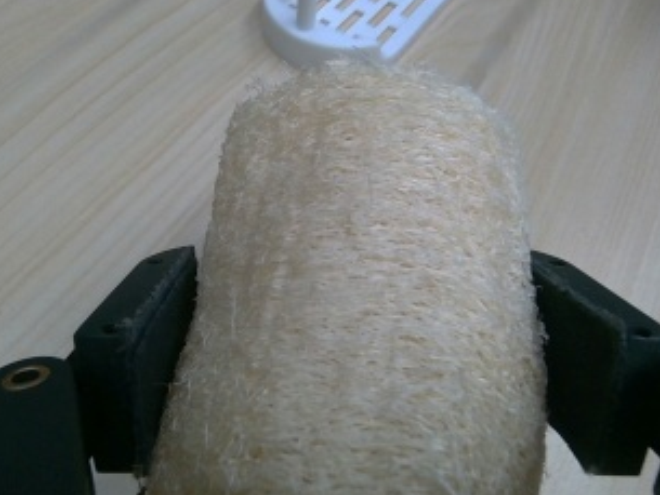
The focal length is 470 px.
**Question:** How much distance separates the camera from the loofah sponge at (358,303)? No need to be exact.
**Answer:** 6 cm

**Question:** Nearer to camera: point (122,463), or point (76,325)?
**Answer:** Point (122,463)

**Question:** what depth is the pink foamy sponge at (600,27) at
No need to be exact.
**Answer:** Pink foamy sponge not visible

**Question:** Camera distance of the white rack? No need to be exact.
**Answer:** 22 cm

